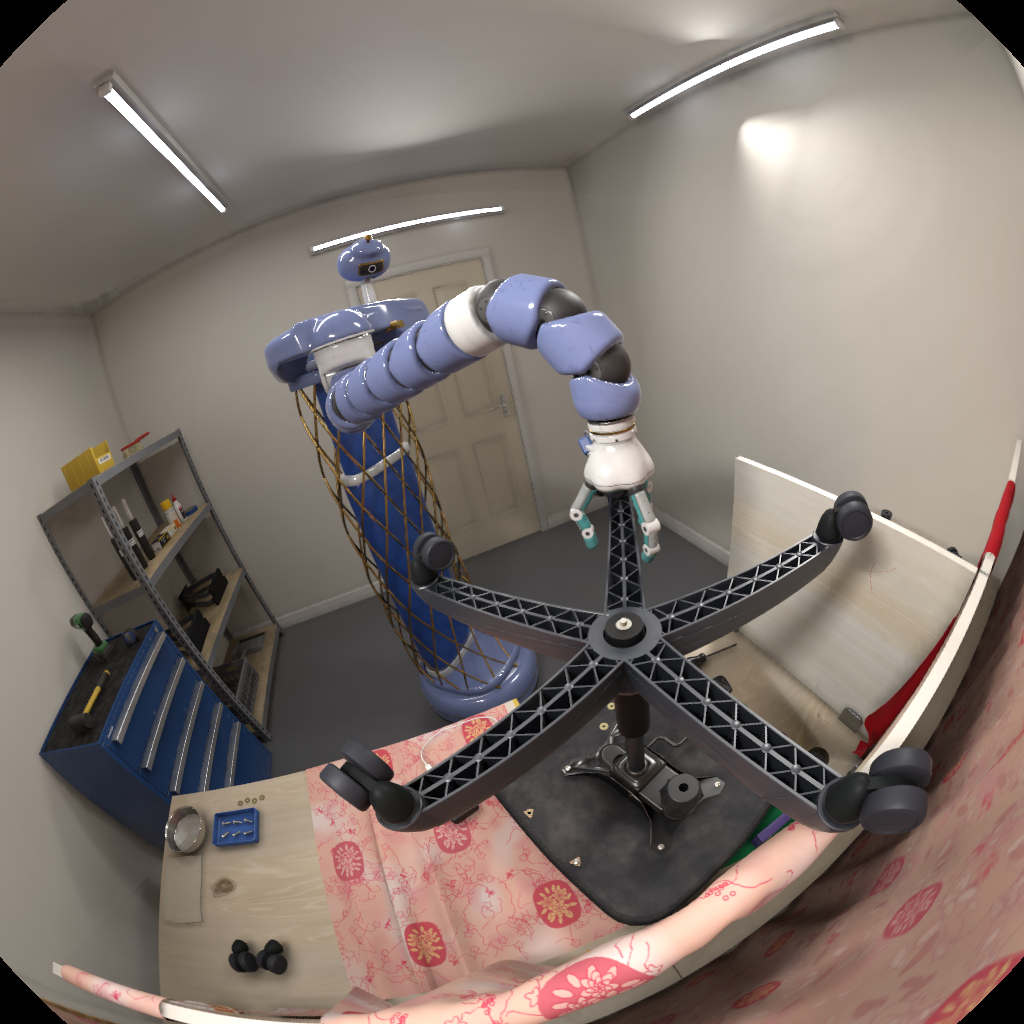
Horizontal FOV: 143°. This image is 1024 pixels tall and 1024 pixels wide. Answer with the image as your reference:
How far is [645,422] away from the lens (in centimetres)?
261.0

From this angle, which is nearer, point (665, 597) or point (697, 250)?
point (697, 250)

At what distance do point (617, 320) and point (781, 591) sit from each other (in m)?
2.458

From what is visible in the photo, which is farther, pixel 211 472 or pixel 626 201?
pixel 211 472

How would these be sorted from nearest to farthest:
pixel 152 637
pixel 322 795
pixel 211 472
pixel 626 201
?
pixel 322 795
pixel 152 637
pixel 626 201
pixel 211 472

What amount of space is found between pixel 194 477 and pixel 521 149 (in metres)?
2.755

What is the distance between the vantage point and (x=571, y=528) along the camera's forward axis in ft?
10.001

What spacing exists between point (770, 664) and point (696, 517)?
1.725 m

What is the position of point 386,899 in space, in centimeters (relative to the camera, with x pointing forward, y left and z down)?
(51.7, 24.6, 76.0)

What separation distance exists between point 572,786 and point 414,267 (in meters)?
2.535

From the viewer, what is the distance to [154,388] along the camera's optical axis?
1.745 meters

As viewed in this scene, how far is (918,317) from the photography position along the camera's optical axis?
753 mm

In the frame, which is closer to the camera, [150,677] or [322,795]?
[322,795]

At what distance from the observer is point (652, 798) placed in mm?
547

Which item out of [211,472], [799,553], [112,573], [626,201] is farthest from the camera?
[211,472]

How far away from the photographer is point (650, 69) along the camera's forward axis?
856mm

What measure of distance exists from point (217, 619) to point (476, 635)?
1459 mm

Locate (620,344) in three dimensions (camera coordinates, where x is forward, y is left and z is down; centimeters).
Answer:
(44.1, -12.7, -19.6)

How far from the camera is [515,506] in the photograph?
2.966 meters

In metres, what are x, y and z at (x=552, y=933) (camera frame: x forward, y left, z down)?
(0.434, -0.070, 0.728)

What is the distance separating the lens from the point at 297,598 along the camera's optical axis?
2.603m

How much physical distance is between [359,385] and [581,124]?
201.9cm

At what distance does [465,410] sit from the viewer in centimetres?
257.2
